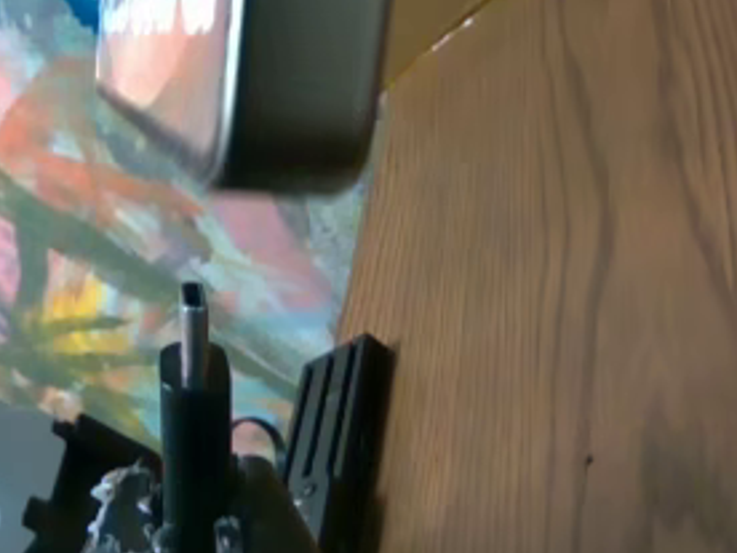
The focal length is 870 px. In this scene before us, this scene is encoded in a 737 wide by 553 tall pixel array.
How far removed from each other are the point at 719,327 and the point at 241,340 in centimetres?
84.9

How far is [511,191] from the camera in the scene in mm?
568

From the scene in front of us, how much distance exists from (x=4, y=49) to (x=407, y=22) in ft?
1.455

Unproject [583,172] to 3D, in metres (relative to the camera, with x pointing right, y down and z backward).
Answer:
(0.117, -0.060, -0.524)

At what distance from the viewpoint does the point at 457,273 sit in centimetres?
56.2

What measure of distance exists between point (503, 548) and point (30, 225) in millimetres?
865

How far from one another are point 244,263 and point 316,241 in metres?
0.104

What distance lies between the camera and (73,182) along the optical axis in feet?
3.347

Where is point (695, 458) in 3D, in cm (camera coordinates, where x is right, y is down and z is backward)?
(11.8, 6.7, -36.4)

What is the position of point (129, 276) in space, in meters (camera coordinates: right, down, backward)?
(-0.318, 0.001, -1.125)

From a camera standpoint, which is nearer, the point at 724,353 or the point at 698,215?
the point at 724,353

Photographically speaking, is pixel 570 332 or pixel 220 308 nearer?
pixel 570 332

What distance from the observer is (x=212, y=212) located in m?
1.020

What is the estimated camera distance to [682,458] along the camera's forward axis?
0.368 m

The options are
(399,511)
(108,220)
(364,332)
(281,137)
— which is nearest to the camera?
(281,137)

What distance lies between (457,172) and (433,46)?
0.219 m

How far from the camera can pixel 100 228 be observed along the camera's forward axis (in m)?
1.071

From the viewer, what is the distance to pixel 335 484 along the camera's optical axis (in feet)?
1.574

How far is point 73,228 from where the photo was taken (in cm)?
107.9

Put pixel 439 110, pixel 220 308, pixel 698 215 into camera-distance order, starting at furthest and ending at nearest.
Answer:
pixel 220 308 → pixel 439 110 → pixel 698 215

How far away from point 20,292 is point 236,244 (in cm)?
36.9

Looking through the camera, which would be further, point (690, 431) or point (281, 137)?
point (690, 431)

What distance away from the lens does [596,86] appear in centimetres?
56.5
